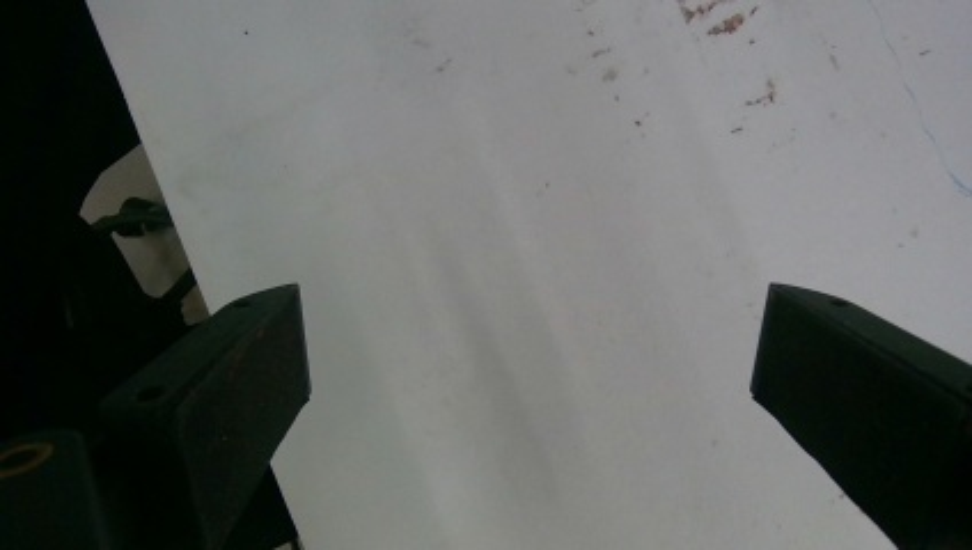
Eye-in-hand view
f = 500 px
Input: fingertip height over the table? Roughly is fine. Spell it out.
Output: Nine centimetres.
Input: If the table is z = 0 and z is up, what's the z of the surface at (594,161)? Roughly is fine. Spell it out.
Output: Zero centimetres.
